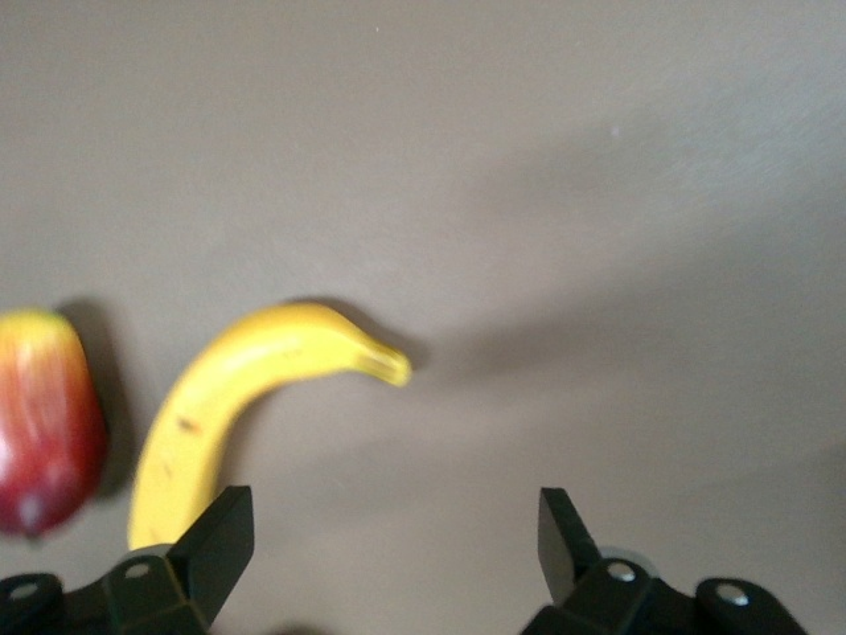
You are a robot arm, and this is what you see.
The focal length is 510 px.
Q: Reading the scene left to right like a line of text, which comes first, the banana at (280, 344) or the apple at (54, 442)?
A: The apple
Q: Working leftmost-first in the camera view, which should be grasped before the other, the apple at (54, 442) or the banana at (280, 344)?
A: The apple
